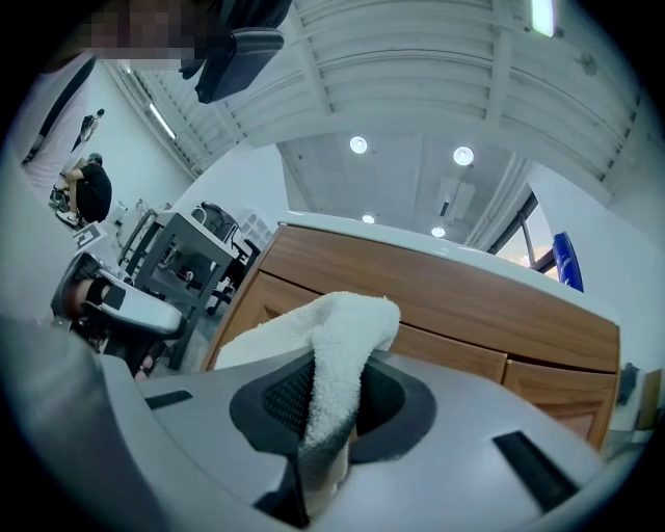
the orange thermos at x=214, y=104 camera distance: Orange thermos not found
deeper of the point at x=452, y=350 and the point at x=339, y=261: The point at x=339, y=261
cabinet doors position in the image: x=446, y=302
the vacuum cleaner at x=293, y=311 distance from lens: Not in view
